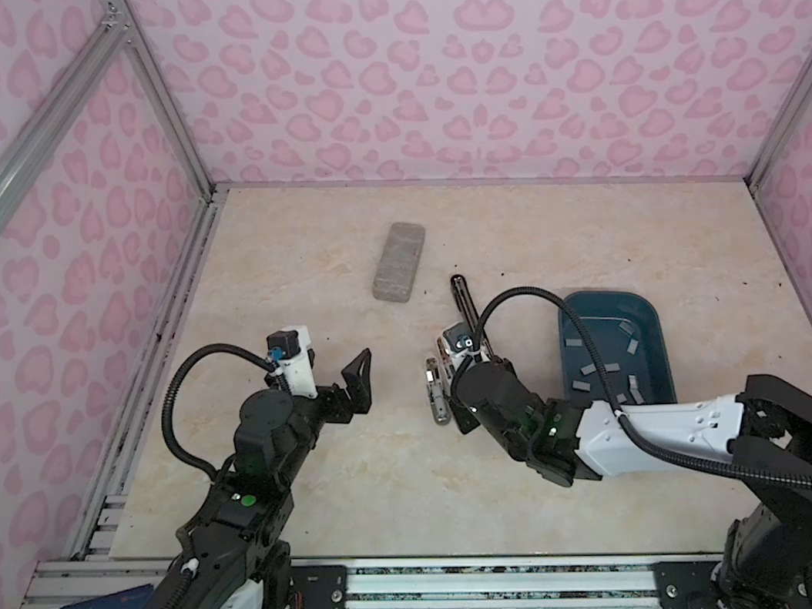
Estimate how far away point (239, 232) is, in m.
1.165
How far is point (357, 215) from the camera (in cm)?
118.4
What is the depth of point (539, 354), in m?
0.977
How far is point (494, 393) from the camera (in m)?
0.632
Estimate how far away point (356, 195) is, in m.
1.221
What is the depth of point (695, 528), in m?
0.807
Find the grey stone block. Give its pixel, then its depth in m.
(397, 275), 1.046 m
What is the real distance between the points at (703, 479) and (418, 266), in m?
0.578
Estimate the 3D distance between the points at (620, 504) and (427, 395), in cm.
32.3
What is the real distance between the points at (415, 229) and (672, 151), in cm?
56.9
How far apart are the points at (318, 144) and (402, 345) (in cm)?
47.0
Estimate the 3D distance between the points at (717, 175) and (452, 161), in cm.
58.4
